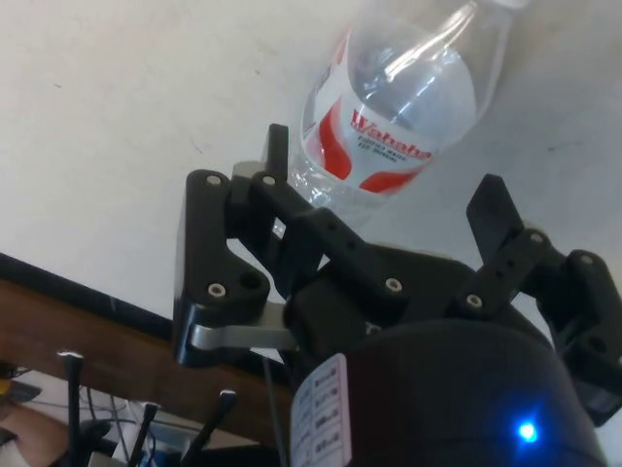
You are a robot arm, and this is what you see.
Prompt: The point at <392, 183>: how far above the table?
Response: It's 2.3 inches up.

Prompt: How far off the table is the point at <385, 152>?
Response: Its height is 2.3 inches.

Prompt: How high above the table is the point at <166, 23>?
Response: Its height is 0.0 inches.

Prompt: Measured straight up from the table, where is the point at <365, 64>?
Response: It's 1.6 inches up.

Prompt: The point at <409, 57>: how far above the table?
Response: It's 1.7 inches up.

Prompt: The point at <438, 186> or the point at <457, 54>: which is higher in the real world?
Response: The point at <457, 54> is higher.

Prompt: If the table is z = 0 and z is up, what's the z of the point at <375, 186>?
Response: It's 2.3 inches up.

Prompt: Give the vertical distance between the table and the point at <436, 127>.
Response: Its height is 2.1 inches.

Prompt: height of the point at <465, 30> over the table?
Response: It's 1.3 inches up.

